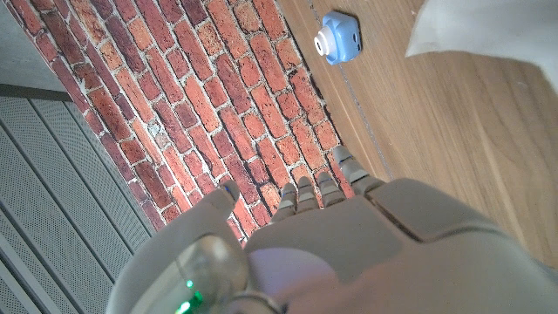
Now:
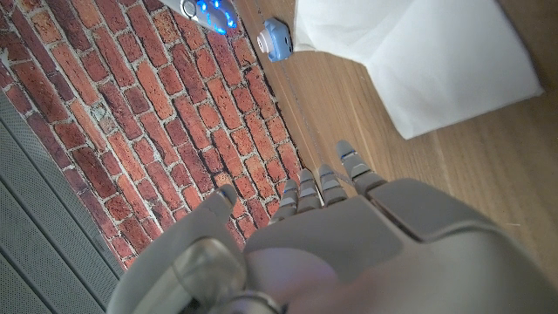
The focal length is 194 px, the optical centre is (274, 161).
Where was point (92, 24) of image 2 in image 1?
[145, 46]
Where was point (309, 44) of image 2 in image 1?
[433, 43]
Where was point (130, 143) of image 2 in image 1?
[181, 156]
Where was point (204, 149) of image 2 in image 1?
[249, 160]
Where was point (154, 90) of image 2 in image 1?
[201, 103]
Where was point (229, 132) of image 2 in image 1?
[275, 140]
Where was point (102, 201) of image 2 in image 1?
[160, 210]
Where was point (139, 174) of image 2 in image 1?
[190, 186]
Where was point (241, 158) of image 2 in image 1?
[287, 168]
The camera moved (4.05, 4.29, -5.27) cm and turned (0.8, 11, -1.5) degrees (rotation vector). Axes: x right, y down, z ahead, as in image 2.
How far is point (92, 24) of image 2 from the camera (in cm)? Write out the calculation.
In image 1: (145, 46)
Lens distortion: small, but non-square pixels can throw off triangulation
Depth ≈ 63.6 cm
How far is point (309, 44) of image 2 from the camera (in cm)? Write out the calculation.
In image 1: (433, 43)
Lens distortion: small, but non-square pixels can throw off triangulation
Depth ≈ 18.8 cm
